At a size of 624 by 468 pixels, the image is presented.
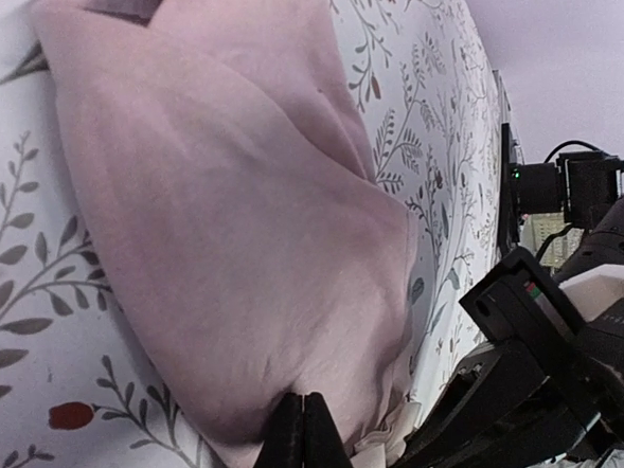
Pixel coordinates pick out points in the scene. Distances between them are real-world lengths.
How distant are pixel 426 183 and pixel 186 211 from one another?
149 mm

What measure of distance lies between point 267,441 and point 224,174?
6.0cm

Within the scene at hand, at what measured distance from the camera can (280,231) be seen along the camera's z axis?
9.2 cm

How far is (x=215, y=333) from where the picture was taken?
0.076m

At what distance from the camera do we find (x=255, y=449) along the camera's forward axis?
0.277 ft

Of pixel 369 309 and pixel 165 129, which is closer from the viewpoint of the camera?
pixel 165 129

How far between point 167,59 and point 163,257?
41 millimetres

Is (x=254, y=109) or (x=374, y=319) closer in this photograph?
(x=254, y=109)

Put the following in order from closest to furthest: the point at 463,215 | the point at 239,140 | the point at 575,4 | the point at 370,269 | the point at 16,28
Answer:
1. the point at 16,28
2. the point at 239,140
3. the point at 370,269
4. the point at 463,215
5. the point at 575,4

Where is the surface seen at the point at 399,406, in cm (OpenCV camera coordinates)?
(3.7, 7.3, 13.9)

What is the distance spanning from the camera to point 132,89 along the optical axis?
0.059m

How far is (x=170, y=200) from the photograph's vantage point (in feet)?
0.221

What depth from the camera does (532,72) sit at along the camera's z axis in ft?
1.516

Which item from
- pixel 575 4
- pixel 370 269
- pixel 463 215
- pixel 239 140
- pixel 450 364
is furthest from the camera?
pixel 575 4

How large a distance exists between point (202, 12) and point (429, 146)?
0.506ft

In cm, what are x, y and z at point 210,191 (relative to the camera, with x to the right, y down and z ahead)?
(-2.2, -0.9, 7.5)

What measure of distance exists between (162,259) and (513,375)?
0.116 m

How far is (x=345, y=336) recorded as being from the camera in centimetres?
11.2

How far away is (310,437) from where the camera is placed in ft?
0.232

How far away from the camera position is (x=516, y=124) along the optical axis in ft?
1.868

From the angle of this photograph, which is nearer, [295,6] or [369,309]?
[295,6]

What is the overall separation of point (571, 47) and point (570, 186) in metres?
0.255

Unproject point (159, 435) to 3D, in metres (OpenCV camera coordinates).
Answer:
(-0.034, 0.046, 0.068)
